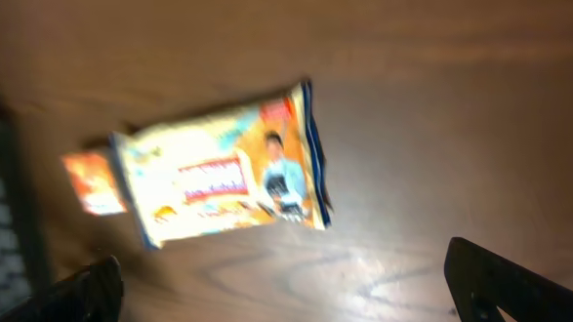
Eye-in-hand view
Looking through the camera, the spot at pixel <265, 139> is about 288 millimetres away.
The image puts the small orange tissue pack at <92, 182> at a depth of 354 millimetres.
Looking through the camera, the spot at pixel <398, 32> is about 270 millimetres away.
